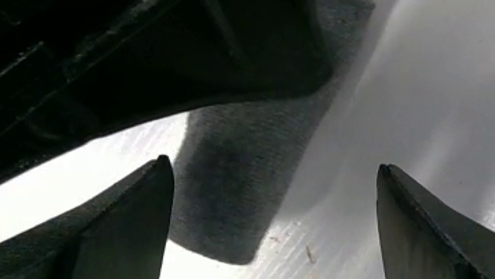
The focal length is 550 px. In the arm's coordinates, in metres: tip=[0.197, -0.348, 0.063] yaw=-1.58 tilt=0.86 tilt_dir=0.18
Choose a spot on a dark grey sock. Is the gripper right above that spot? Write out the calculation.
Dark grey sock: at (243, 148)
Where the gripper would land: (291, 163)
Gap right in the picture ≈ -0.013 m
Gap up in the picture ≈ 0.005 m
Picture right, in the arm's axes = (cos(yaw), sin(yaw)) = (cos(-1.58), sin(-1.58)) = (-0.009, -1.000)
Picture up, in the arm's axes = (-sin(yaw), cos(yaw)) = (1.000, -0.009)
Move = gap right × picture right + gap up × picture up = -0.013 × (-0.009, -1.000) + 0.005 × (1.000, -0.009) = (0.005, 0.013) m
Goal = tip + move = (0.197, -0.348) + (0.005, 0.013) = (0.202, -0.335) m
Distance to move = √(0.005² + 0.013²) = 0.014 m
Lined up (within 0.02 m)? 0.014 < 0.02, so yes
